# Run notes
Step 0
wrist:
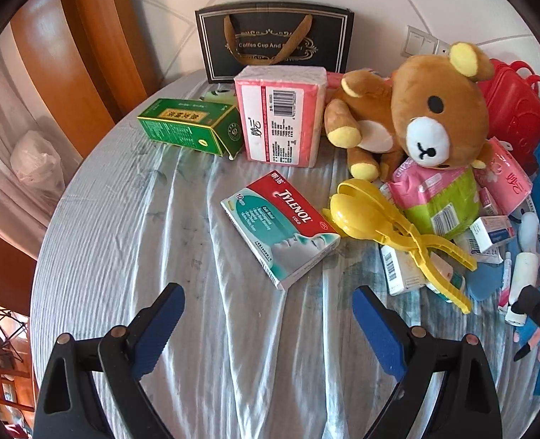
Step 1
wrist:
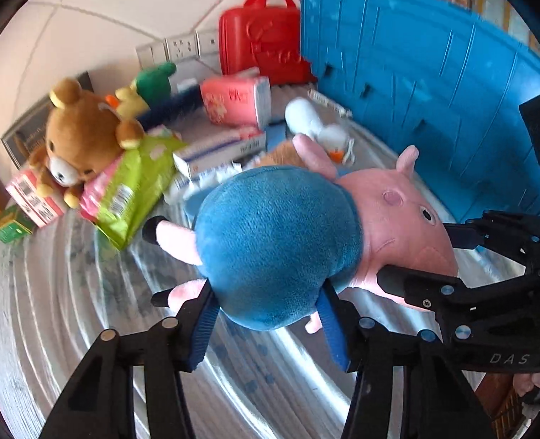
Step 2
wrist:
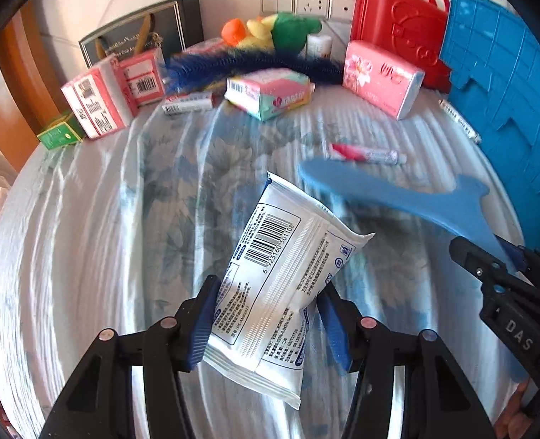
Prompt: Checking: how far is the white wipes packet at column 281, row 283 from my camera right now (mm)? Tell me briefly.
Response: Estimated at 98 millimeters.

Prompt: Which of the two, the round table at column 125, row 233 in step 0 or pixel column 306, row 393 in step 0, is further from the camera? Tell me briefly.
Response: The round table at column 125, row 233 in step 0 is farther.

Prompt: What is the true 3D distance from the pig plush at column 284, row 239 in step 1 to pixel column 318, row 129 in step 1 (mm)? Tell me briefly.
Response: About 283 millimeters.

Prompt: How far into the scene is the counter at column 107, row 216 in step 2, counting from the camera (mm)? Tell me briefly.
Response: Its depth is about 173 millimeters.

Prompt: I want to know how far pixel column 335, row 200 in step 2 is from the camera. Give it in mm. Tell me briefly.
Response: Approximately 179 millimeters.

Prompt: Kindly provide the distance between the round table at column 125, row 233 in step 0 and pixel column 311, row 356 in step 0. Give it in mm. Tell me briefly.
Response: Looks like 239 millimeters.

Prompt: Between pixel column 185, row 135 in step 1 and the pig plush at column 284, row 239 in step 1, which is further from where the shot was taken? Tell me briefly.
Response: Pixel column 185, row 135 in step 1, by depth.

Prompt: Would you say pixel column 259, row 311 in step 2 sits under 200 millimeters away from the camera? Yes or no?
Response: yes

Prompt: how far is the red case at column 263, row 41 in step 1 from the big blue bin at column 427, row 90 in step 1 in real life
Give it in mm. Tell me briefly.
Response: I'd say 373 millimeters.

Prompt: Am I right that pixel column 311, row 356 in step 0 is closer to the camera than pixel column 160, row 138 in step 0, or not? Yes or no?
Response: yes

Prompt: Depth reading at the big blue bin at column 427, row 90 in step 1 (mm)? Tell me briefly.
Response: I'd say 192 millimeters.

